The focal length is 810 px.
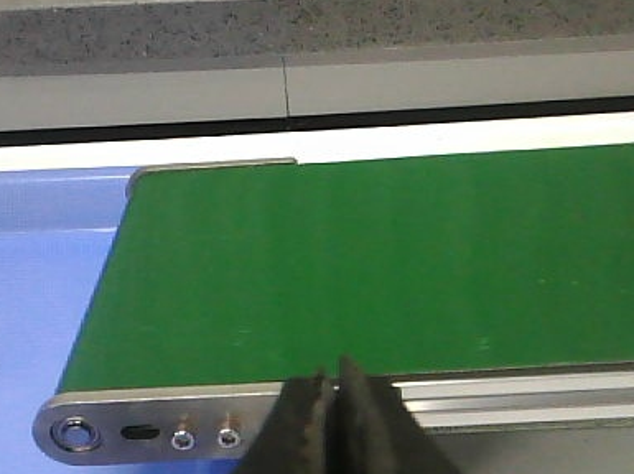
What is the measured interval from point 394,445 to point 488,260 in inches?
8.46

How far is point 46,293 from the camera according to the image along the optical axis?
0.40m

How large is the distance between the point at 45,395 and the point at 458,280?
180 mm

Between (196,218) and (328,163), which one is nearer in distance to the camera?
(196,218)

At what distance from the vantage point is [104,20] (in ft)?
1.67

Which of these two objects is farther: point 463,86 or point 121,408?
point 463,86

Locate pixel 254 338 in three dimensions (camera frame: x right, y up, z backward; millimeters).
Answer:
(-21, -33, -266)

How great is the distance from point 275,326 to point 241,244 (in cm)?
5.5

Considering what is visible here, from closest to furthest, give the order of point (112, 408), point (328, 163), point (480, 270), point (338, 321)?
point (112, 408)
point (338, 321)
point (480, 270)
point (328, 163)

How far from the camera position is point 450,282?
0.940ft

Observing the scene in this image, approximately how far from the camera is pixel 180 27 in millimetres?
511

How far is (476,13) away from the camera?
0.51 m

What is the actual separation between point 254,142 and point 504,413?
328mm

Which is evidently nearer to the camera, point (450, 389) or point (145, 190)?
point (450, 389)

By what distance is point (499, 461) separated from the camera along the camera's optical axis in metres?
0.30

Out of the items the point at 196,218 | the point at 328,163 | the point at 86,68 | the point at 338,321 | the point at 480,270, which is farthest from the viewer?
the point at 86,68

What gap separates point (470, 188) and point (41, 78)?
12.59 inches

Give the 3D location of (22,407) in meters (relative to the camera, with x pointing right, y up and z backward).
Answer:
(-0.121, -0.070, -0.337)

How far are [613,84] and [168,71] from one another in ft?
0.98

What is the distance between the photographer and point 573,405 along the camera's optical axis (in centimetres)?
25.2

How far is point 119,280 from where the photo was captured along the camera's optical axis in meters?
0.30

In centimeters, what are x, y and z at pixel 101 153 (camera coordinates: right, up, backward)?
(-14.0, 5.4, -53.3)

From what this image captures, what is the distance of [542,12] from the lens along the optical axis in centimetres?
51.0
